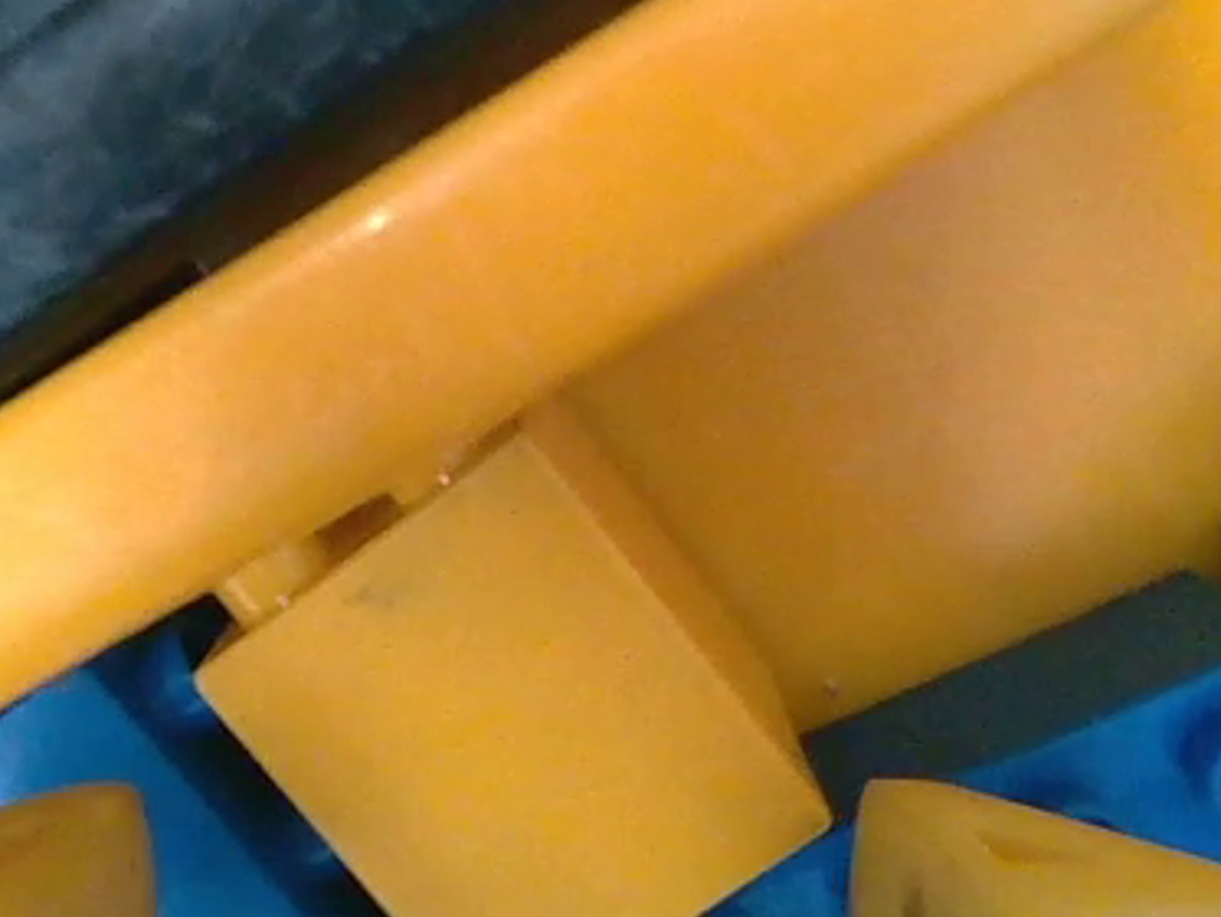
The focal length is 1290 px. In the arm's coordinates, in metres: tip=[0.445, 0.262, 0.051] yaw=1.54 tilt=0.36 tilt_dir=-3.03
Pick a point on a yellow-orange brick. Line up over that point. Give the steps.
Yellow-orange brick: at (499, 722)
Going straight down, the gripper lands at: (508, 834)
Offset right in the picture ≈ 0.000 m
Offset up in the picture ≈ 0.009 m
Picture right, in the arm's axes = (cos(yaw), sin(yaw)) = (cos(1.54), sin(1.54)) = (0.031, 1.000)
Picture up, in the arm's axes = (-sin(yaw), cos(yaw)) = (-1.000, 0.031)
Move = offset right × picture right + offset up × picture up = 0.000 × (0.031, 1.000) + 0.009 × (-1.000, 0.031) = (-0.009, 0.000) m
Target = tip + move = (0.445, 0.262) + (-0.009, 0.000) = (0.436, 0.262) m
Length of the move = √((-0.009)² + 0.000²) = 0.009 m
Already lined up (within 0.02 m)? 0.009 < 0.02, so yes
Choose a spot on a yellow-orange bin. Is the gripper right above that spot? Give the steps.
Yellow-orange bin: at (531, 263)
Going straight down, the gripper lands at: (508, 834)
Offset right in the picture ≈ 0.003 m
Offset up in the picture ≈ 0.043 m
Picture right, in the arm's axes = (cos(yaw), sin(yaw)) = (cos(1.54), sin(1.54)) = (0.031, 1.000)
Picture up, in the arm's axes = (-sin(yaw), cos(yaw)) = (-1.000, 0.031)
Move = offset right × picture right + offset up × picture up = 0.003 × (0.031, 1.000) + 0.043 × (-1.000, 0.031) = (-0.043, 0.004) m
Target = tip + move = (0.445, 0.262) + (-0.043, 0.004) = (0.402, 0.266) m
Length of the move = √((-0.043)² + 0.004²) = 0.043 m
Lined up (within 0.02 m)? 0.043 ≥ 0.02, so no
